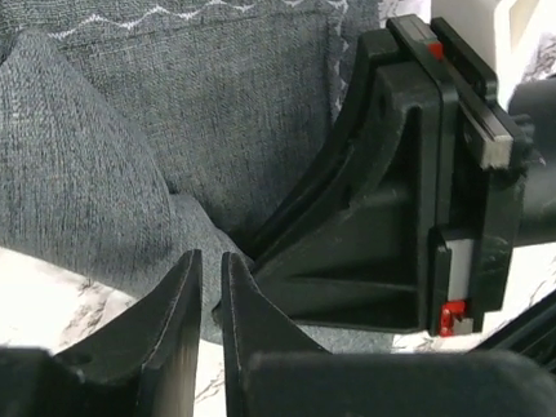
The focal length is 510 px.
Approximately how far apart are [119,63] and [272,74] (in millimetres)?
65

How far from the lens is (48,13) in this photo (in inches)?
6.18

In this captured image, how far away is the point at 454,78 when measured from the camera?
0.154 m

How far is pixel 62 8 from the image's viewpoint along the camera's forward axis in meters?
0.159

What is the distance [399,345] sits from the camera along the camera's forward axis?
343 mm

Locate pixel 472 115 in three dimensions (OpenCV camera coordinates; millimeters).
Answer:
(52, -25, 140)

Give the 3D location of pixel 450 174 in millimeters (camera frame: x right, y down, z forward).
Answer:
(51, -10, 154)

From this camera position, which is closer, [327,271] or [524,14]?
[524,14]

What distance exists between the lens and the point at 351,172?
0.169 metres

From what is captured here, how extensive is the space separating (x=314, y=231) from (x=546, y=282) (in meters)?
0.319

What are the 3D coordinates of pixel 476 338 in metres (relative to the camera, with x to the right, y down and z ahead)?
(0.149, 0.098, 0.394)

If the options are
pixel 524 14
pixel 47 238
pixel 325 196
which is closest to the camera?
pixel 524 14

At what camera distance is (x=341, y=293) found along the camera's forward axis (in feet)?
0.662

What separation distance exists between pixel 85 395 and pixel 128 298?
0.180 metres

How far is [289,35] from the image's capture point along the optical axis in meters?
0.209

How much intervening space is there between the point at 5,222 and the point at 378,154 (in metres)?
0.114

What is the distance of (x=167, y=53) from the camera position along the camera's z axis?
184 mm

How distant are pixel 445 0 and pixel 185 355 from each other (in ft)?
0.427

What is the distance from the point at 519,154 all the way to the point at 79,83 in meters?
0.127

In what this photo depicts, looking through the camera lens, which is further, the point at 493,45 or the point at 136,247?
the point at 136,247

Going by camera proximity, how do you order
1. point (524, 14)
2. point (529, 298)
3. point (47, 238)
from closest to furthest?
1. point (524, 14)
2. point (47, 238)
3. point (529, 298)

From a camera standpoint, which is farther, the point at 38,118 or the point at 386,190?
the point at 386,190

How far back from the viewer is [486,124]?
0.437 feet
